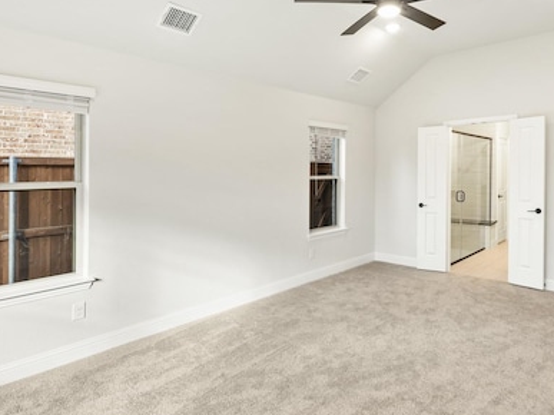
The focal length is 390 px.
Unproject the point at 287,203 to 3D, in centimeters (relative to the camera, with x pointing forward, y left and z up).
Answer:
(468, -15, 6)

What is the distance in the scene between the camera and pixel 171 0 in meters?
2.95

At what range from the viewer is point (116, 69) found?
10.8ft

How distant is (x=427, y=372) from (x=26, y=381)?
2.70 m

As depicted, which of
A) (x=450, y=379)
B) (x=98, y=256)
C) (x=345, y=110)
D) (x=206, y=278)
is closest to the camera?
(x=450, y=379)

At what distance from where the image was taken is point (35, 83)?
290 centimetres

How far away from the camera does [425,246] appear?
5.27 metres

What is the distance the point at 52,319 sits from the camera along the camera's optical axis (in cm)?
317

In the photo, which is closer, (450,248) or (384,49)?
(384,49)

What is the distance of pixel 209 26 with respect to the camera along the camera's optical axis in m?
3.26

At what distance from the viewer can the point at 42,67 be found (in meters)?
2.96

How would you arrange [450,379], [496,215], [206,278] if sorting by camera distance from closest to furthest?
[450,379], [206,278], [496,215]

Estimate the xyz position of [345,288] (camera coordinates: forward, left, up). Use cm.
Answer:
(466, -84, -94)

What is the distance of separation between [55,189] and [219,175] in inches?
53.3

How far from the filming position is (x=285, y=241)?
4.70 m

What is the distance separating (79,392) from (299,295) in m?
2.25

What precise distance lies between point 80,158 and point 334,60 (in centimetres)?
267

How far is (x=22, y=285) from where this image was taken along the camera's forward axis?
3140mm

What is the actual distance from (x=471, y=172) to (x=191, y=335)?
4847mm

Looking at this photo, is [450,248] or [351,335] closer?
[351,335]

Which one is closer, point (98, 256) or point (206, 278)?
point (98, 256)

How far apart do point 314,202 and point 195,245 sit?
190cm

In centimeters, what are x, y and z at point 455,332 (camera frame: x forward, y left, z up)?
(330, -155, -107)
